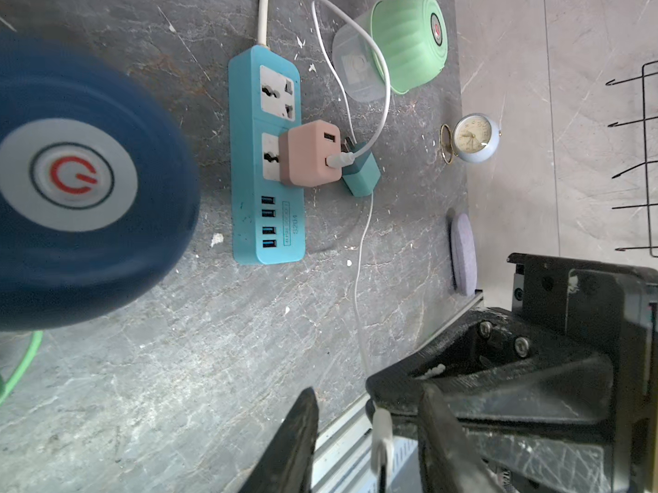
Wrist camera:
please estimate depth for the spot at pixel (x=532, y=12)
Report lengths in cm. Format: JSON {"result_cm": 61}
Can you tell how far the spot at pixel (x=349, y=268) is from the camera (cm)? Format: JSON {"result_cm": 36}
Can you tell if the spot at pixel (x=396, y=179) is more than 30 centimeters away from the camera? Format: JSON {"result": true}
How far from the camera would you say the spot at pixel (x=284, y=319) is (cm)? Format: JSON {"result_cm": 29}
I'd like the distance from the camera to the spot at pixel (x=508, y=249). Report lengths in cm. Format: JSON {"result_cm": 70}
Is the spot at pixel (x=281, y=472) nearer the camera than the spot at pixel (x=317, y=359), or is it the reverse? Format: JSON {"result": "spot at pixel (x=281, y=472)"}
